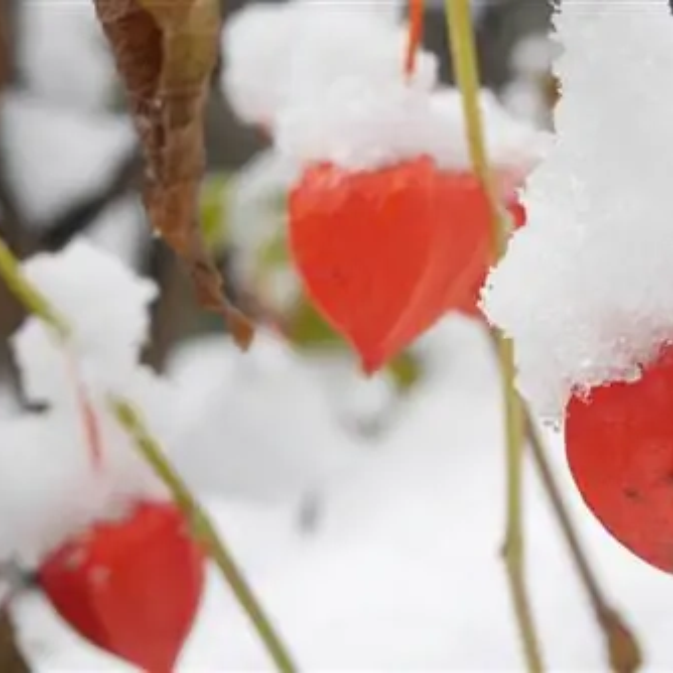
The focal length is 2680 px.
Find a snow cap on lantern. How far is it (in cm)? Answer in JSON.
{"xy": [87, 317], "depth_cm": 62.9}
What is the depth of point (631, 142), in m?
0.475
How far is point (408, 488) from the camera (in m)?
0.901
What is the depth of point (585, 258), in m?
0.476
